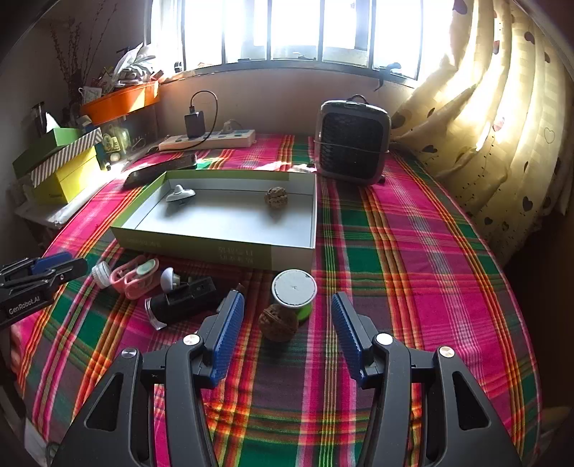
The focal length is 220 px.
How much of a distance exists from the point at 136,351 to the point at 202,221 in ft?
0.719

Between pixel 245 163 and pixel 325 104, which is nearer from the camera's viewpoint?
pixel 325 104

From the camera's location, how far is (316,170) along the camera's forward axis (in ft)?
1.231

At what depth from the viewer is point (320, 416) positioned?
116 mm

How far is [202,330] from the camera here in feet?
0.271

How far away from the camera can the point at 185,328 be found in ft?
0.536

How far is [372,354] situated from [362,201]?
271 mm

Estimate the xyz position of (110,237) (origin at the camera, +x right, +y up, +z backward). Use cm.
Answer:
(-25.2, 0.5, -24.4)

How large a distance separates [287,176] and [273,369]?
0.780 ft

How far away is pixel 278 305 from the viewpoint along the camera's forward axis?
6.35 inches

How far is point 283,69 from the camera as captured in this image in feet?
1.514

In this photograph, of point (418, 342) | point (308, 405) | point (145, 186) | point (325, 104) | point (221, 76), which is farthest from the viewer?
point (221, 76)

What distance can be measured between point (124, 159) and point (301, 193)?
21.81 inches

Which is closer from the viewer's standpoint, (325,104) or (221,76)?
(325,104)

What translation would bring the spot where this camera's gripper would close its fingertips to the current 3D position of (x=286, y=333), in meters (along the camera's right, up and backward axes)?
(0.000, -0.030, -0.021)

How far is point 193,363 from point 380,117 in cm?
34.4

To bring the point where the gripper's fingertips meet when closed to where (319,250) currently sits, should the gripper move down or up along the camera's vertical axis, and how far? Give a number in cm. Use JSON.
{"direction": "up", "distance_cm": 2.6}

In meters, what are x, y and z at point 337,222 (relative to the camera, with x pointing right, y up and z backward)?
(0.064, 0.022, -0.270)

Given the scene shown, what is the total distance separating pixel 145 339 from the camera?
150 millimetres

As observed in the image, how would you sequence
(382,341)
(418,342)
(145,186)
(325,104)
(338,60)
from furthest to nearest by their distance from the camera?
(338,60), (145,186), (325,104), (418,342), (382,341)

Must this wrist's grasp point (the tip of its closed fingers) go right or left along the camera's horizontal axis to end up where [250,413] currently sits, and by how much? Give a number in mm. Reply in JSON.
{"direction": "left", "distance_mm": 25}

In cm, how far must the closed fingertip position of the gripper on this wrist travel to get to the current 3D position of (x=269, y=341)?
5.4

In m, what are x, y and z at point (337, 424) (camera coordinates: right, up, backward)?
(0.035, -0.126, -0.110)

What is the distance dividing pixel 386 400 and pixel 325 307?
138 millimetres

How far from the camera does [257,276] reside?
0.678 ft

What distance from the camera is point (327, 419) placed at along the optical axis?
11.4cm

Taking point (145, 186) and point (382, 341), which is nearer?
point (382, 341)
